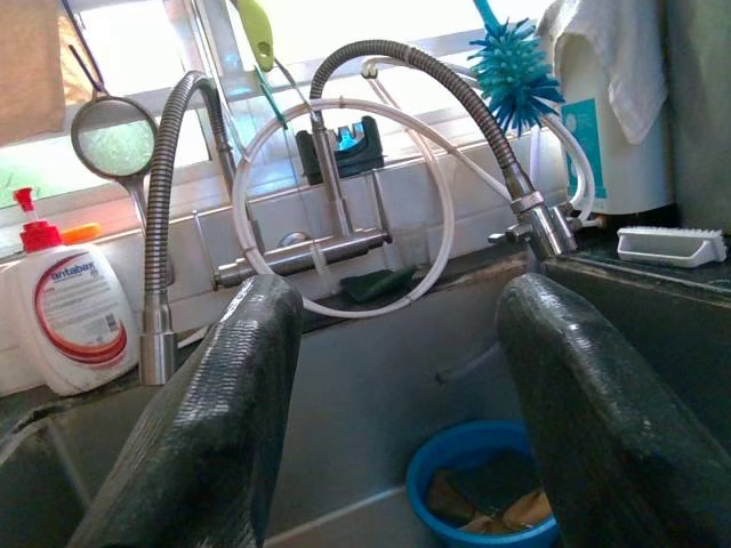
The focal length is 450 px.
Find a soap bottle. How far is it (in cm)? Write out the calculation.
Location: (74, 325)
Edges: (25, 223), (103, 383)
Span in the image = sqrt((103 - 25)**2 + (383 - 223)**2) = 178 px
Real span ~ 16.1 cm
Depth = focal length * real span / span in the image = 450 * 16.1 / 178 = 40.7 cm
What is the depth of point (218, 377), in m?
0.062
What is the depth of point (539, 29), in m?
0.463
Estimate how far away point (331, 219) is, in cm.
46.8
